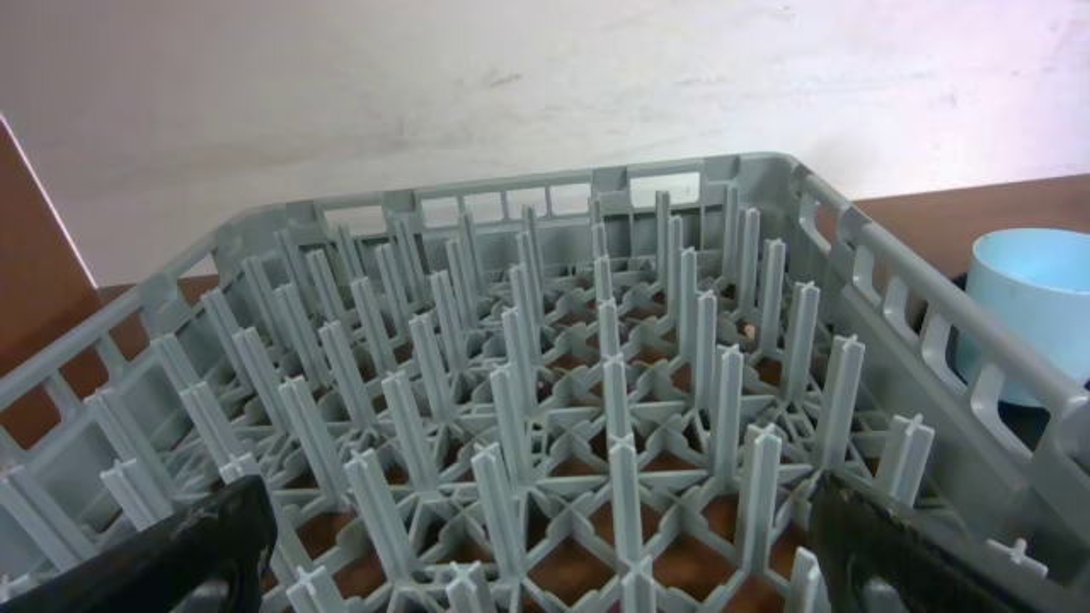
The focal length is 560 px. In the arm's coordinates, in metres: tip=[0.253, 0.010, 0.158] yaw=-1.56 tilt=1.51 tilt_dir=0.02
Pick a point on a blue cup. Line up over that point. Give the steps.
Blue cup: at (1039, 307)
Where the gripper would land: below the image
Error right in the image ≈ 0.246 m
Error up in the image ≈ 0.179 m
Image right, in the arm's axes = (cos(yaw), sin(yaw)) = (cos(-1.56), sin(-1.56)) = (0.011, -1.000)
Image up, in the arm's axes = (-sin(yaw), cos(yaw)) = (1.000, 0.011)
Move = error right × image right + error up × image up = 0.246 × (0.011, -1.000) + 0.179 × (1.000, 0.011) = (0.182, -0.244) m
Target = tip + move = (0.253, 0.010) + (0.182, -0.244) = (0.435, -0.234) m
Distance to move = √(0.182² + (-0.244)²) = 0.304 m
Lined up already (within 0.02 m)? 0.304 ≥ 0.02, so no
